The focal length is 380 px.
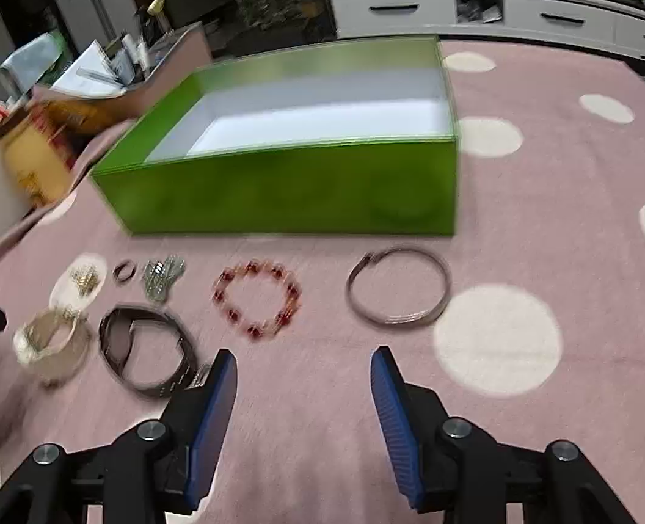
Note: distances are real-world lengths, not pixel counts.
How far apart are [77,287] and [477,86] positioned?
1.530 feet

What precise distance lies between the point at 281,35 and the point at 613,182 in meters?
1.727

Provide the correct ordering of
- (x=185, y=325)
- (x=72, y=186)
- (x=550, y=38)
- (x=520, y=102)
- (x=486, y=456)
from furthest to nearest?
(x=550, y=38), (x=72, y=186), (x=520, y=102), (x=185, y=325), (x=486, y=456)

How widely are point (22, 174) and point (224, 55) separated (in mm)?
2341

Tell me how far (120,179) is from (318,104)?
23.2 cm

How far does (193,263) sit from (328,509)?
0.196 meters

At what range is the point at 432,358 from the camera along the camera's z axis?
18.5 centimetres

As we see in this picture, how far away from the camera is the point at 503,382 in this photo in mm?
167

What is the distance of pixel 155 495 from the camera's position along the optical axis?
57 millimetres

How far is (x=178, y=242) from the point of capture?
291mm

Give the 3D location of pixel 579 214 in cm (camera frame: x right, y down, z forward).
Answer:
(18.7, -3.4, 22.5)

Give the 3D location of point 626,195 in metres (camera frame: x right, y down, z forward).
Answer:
(0.246, -0.054, 0.227)

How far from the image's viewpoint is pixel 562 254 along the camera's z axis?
8.17 inches

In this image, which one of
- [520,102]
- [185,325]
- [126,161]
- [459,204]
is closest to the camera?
[185,325]

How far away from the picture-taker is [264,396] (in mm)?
190

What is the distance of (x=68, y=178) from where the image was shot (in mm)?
418

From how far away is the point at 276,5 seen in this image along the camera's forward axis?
1645mm

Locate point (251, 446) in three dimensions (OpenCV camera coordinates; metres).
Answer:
(-0.035, 0.093, 0.172)

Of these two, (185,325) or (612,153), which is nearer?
(185,325)

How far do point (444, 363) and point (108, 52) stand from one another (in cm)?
70.5

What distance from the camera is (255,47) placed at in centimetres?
163.2

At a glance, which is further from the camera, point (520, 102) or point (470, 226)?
point (520, 102)
